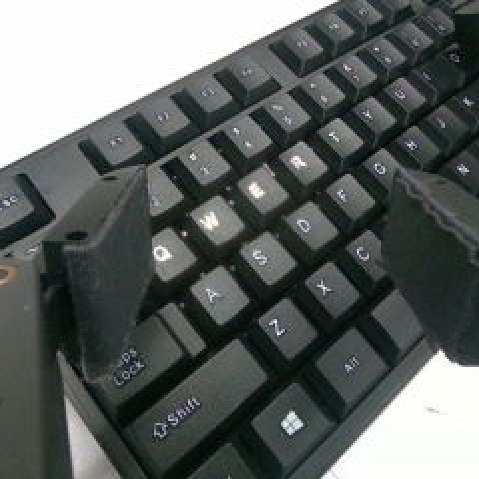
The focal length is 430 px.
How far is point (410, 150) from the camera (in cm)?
15.6
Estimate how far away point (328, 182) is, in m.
0.151
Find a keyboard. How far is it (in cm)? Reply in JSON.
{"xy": [278, 344], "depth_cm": 12.1}
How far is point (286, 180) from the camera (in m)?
0.148
